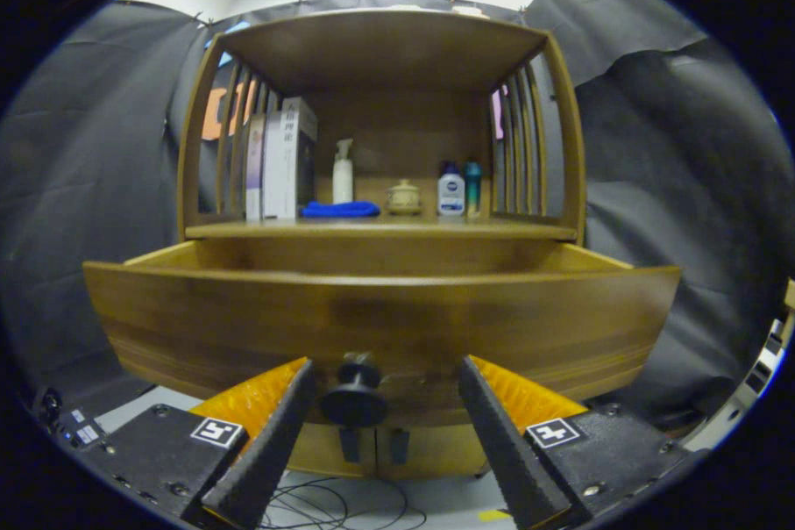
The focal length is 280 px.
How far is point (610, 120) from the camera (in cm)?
63.9
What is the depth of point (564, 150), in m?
0.31
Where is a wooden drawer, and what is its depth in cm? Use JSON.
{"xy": [385, 318], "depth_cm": 14.6}
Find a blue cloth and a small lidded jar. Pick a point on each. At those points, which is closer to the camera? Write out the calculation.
Blue cloth: at (339, 210), depth ≈ 51.0 cm
Small lidded jar: at (403, 196), depth ≈ 57.2 cm
Compare the depths: 51.0 < 57.2
Closer: blue cloth
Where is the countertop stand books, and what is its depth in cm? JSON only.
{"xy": [280, 161], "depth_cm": 46.9}
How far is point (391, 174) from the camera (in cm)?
63.6
